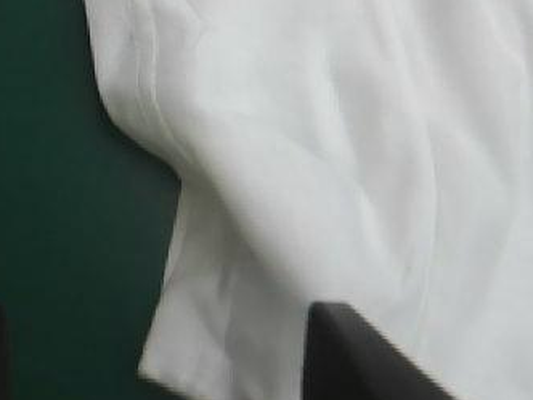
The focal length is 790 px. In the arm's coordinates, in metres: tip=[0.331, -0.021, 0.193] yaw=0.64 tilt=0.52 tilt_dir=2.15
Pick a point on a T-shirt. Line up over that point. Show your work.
T-shirt: at (382, 21)
Where the gripper would land: (149, 319)
Error right in the image ~ 0.071 m
Error up in the image ~ 0.085 m
Image right, in the arm's axes = (cos(yaw), sin(yaw)) = (cos(0.64), sin(0.64)) = (0.802, 0.597)
Image up, in the arm's axes = (-sin(yaw), cos(yaw)) = (-0.597, 0.802)
Move = error right * image right + error up * image up = 0.071 * (0.802, 0.597) + 0.085 * (-0.597, 0.802) = (0.006, 0.111) m
Goal = tip + move = (0.331, -0.021) + (0.006, 0.111) = (0.337, 0.090) m
Length of the move = sqrt(0.006**2 + 0.111**2) = 0.111 m
Lined up to begin with (within 0.02 m)? 0.111 >= 0.02, so no
